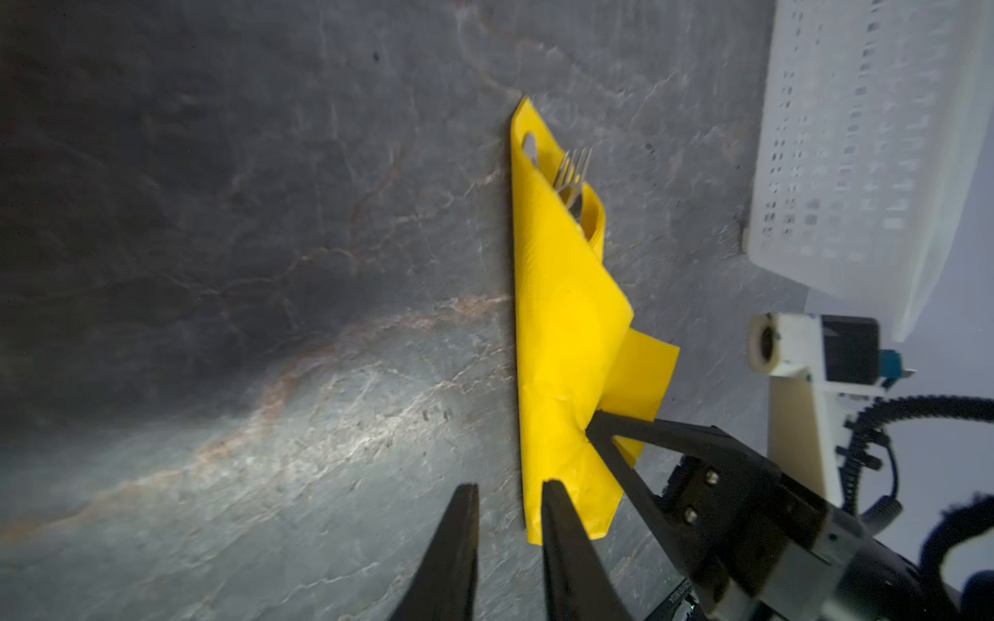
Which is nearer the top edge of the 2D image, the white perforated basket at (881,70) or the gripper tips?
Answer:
the white perforated basket at (881,70)
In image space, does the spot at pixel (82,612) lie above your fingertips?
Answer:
no
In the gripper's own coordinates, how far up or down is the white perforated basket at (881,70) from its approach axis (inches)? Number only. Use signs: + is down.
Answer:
-4
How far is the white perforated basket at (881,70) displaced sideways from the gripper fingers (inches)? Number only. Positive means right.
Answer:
+9
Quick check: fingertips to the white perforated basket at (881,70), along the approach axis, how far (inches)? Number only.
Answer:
7
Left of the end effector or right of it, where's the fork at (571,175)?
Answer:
right
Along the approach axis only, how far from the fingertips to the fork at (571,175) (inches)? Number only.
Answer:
4
